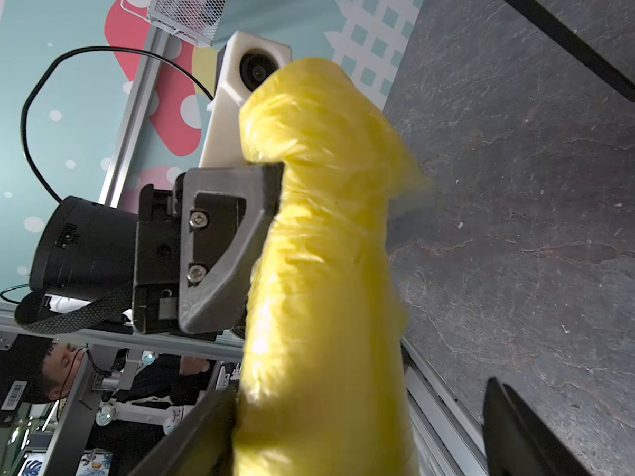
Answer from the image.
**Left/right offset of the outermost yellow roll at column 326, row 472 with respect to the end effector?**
0.7 centimeters to the left.

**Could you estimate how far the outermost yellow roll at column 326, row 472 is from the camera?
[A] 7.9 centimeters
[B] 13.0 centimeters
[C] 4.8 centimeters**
A

